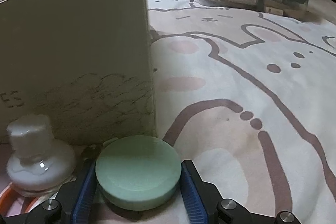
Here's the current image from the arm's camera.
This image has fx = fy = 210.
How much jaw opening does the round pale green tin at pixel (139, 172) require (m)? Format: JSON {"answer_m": 0.046}
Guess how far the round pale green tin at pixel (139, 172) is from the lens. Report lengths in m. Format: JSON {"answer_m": 0.108}
